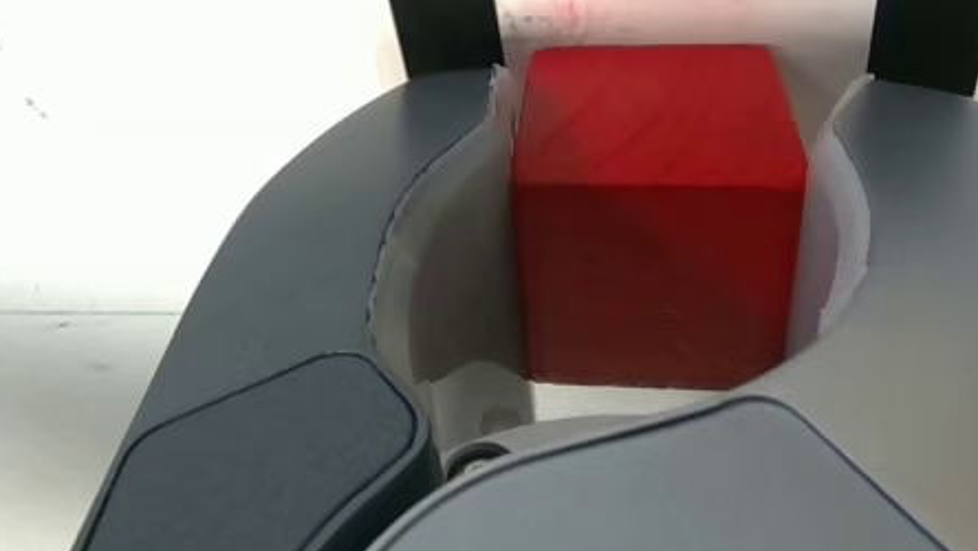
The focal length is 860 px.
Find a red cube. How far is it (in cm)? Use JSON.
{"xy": [657, 155], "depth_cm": 11.6}
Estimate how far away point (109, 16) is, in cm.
15.3
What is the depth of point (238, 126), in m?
0.17
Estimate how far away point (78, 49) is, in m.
0.16
